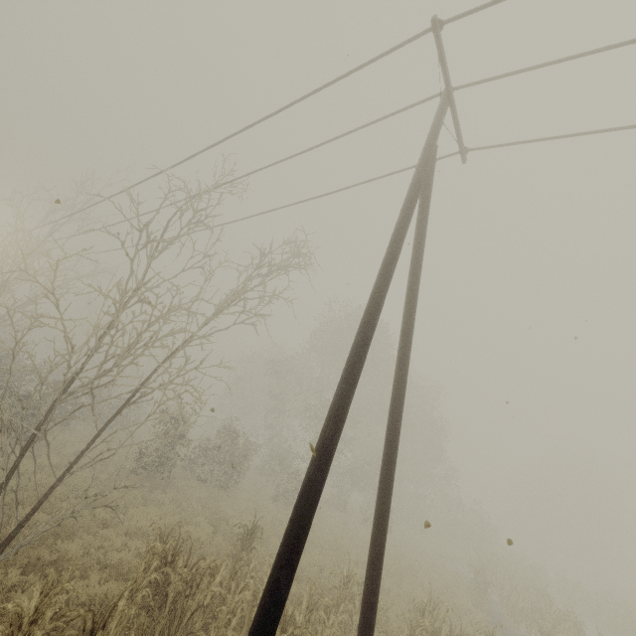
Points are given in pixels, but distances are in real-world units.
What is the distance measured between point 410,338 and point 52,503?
11510 mm

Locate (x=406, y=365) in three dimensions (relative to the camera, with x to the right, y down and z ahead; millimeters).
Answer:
(1582, 840, 5656)

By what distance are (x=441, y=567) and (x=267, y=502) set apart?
1134 centimetres

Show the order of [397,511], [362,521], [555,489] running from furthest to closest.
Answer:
[555,489] → [397,511] → [362,521]

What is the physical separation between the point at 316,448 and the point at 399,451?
31.2 m

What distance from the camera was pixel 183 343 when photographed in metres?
9.59

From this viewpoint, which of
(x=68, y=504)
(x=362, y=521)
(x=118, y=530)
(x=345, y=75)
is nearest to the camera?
(x=345, y=75)

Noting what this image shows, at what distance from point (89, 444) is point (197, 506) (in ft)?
28.3

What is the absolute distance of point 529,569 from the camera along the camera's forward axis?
24906mm

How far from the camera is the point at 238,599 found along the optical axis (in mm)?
7254

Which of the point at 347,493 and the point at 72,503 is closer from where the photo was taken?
the point at 72,503

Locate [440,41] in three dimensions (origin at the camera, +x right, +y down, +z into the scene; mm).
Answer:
(2270, -5120, 5883)

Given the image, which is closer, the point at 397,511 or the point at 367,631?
the point at 367,631

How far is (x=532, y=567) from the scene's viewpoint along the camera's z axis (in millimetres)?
25188

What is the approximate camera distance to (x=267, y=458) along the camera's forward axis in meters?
28.5

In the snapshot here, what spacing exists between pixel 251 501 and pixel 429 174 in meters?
20.0

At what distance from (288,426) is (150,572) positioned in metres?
25.3

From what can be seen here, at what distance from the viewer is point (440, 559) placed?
22.0m

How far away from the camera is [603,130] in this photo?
6020mm

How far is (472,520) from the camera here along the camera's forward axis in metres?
30.9

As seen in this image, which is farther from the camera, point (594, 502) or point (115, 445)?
point (594, 502)
